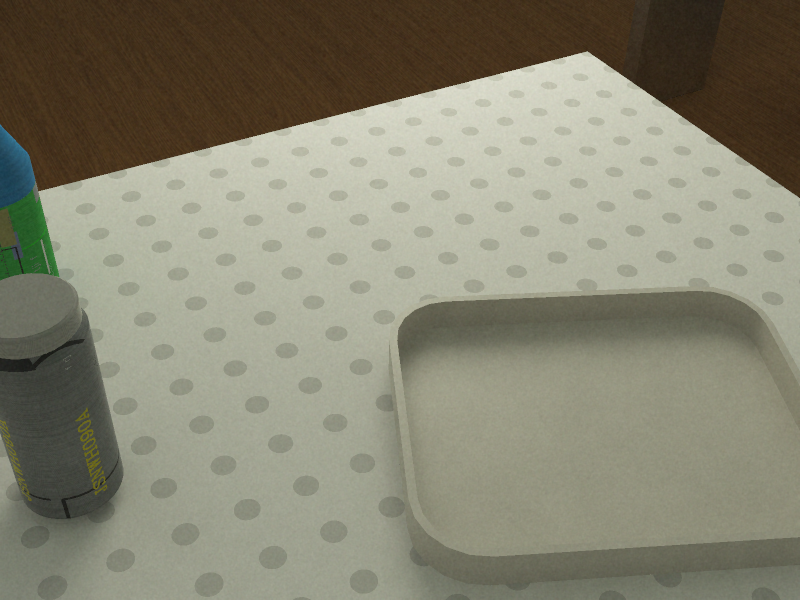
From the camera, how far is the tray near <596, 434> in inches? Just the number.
26.9
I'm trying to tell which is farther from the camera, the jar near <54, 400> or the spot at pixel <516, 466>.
spot at pixel <516, 466>
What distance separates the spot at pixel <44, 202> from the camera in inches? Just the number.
34.5
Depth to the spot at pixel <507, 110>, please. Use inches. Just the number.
39.9
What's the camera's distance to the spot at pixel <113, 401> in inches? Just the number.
27.6
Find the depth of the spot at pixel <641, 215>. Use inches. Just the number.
34.7
